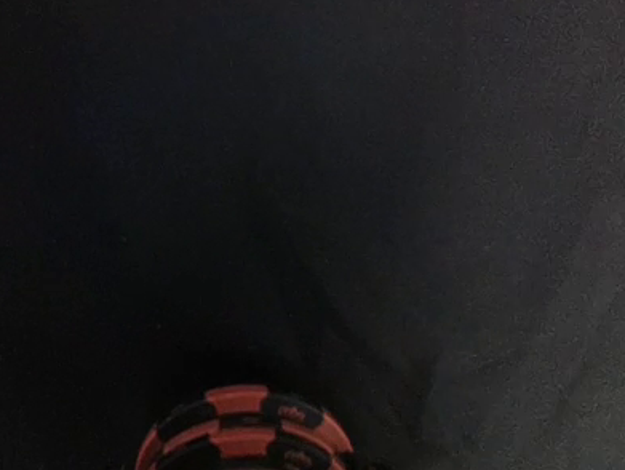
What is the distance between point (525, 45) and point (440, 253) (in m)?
0.047

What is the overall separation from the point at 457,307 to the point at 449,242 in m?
0.013

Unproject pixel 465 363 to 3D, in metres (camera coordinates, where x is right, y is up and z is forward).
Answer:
(0.032, -0.026, 0.108)

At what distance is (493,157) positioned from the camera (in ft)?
0.345

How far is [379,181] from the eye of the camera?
0.103 meters

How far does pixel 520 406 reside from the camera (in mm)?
109

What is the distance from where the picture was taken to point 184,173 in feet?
0.321

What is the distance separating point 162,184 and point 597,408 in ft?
0.352

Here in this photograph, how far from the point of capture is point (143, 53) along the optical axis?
0.093m

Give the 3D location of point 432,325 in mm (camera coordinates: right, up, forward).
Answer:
(24, -18, 107)

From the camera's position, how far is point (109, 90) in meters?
0.094

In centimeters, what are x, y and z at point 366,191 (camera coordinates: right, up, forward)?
(1.0, 0.8, 10.3)

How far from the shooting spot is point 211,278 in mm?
101

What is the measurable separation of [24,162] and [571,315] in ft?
0.383

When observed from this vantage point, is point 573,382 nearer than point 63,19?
No

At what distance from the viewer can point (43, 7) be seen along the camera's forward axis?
0.290 ft

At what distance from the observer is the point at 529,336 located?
10.9 cm

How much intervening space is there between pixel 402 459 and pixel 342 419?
0.017 meters
